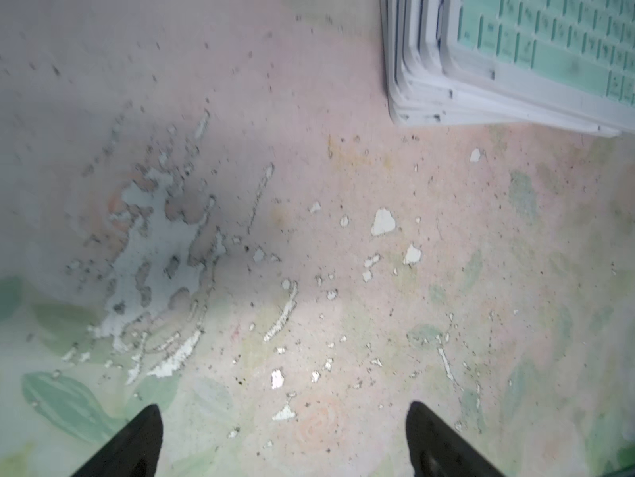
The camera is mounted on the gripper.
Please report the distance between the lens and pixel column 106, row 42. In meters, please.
0.124 m or so.
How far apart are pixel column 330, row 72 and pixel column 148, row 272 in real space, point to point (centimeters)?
15.7 cm
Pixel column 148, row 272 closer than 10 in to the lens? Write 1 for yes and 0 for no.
1
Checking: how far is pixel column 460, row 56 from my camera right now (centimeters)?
Depth: 17.2 cm.
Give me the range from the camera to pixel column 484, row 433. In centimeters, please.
That's 25.1 cm.
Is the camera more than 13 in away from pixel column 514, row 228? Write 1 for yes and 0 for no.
0
